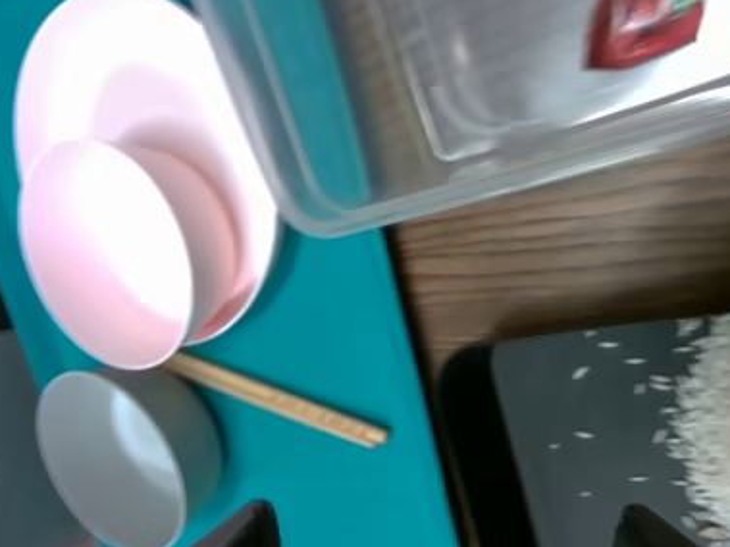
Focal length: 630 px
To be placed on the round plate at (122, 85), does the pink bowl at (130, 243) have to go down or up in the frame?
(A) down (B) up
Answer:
B
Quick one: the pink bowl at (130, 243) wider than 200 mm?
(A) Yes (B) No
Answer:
B
